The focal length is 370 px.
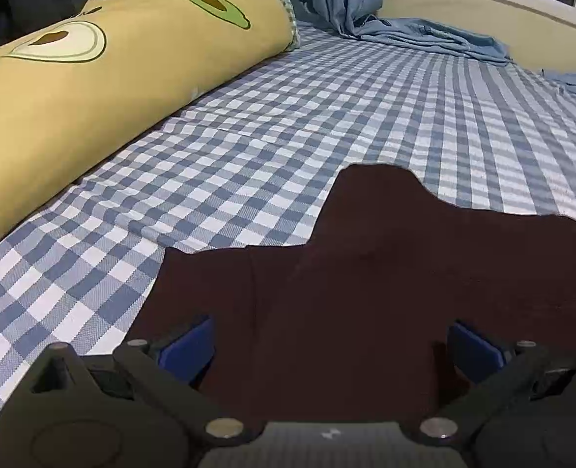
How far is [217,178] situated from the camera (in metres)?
0.30

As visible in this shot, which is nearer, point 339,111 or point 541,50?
point 339,111

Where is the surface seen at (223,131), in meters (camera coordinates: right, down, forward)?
(-0.070, -0.110, 0.378)

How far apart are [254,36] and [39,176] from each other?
1.506 feet

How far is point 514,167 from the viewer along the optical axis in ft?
1.11

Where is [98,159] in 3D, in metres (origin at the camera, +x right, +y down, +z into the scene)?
(-0.187, -0.071, 0.316)

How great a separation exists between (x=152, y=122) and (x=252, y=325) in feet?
1.01

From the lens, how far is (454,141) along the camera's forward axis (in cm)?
38.0

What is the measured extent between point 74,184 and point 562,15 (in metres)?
1.49

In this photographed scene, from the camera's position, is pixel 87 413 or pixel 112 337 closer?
pixel 87 413

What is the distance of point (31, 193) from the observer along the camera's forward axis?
0.24 meters

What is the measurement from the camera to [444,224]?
231 millimetres

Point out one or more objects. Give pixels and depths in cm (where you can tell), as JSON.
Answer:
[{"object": "maroon garment", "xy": [427, 287]}, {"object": "bed", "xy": [329, 130], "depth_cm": 39.5}]

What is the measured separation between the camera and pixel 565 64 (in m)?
0.94

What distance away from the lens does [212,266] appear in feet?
0.64

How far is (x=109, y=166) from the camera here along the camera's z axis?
0.32m

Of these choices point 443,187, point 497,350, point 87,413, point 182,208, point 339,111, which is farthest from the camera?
point 339,111

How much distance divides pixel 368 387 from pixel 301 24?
1.29 metres
